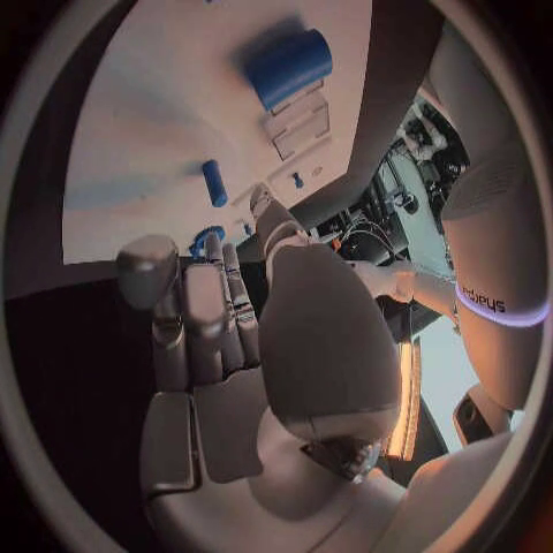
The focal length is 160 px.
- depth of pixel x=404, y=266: 0.452 meters.
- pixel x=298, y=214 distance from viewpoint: 0.458 meters.
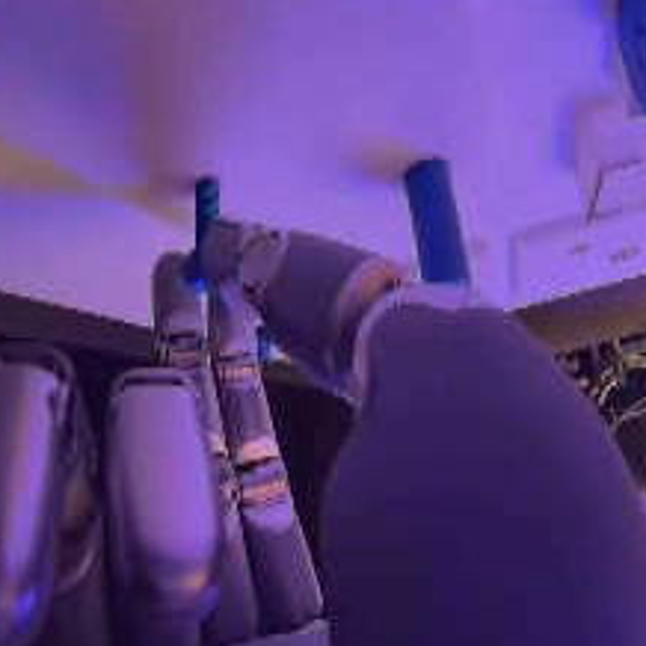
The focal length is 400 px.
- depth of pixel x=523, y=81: 0.115 meters.
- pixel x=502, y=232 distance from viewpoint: 0.209 meters.
